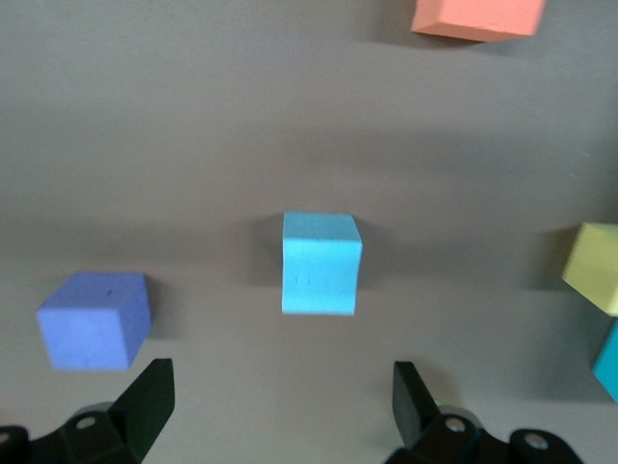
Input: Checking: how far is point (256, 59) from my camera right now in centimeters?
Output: Roughly 27.7 centimetres from the viewpoint.
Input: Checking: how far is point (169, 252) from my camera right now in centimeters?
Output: Roughly 33.6 centimetres from the viewpoint.
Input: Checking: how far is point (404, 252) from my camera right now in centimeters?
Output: Roughly 34.5 centimetres from the viewpoint.
